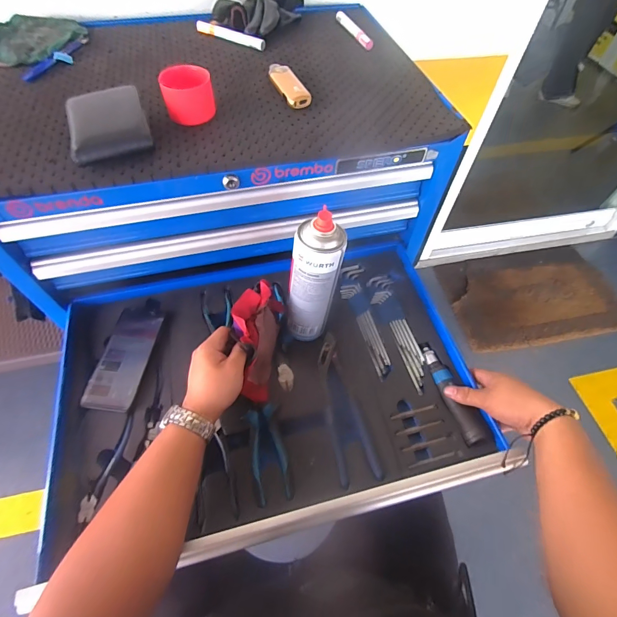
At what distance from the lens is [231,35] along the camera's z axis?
2.016 ft

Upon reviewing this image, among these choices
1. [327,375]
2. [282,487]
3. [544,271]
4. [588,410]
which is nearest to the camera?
[282,487]

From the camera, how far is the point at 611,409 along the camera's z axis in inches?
49.58

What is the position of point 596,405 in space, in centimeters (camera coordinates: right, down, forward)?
(99.6, 33.6, 126.8)

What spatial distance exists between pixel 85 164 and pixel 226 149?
6.49 inches

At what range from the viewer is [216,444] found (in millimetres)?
496

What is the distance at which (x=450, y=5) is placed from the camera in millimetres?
915

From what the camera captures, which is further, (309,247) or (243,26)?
(243,26)

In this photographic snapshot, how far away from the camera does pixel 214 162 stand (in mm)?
441

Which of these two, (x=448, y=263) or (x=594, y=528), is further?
(x=448, y=263)

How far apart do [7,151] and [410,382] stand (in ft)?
2.038

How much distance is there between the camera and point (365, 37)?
2.016ft

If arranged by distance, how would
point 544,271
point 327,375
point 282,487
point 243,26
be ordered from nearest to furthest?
point 282,487, point 327,375, point 243,26, point 544,271

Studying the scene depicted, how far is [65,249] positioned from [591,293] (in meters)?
1.844

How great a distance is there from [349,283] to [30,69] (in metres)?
0.595

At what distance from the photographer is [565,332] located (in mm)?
1439

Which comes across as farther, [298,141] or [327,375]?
[327,375]

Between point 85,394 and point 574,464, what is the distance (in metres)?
0.622

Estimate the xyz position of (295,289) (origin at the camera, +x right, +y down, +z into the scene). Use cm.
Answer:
(-1.9, -2.6, 49.3)

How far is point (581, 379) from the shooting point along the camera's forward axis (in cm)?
131.4

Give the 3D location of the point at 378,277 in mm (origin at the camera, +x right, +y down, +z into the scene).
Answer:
(129, -58, 667)

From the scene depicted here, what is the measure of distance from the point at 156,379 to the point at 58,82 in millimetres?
463

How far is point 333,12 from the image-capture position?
0.680 m
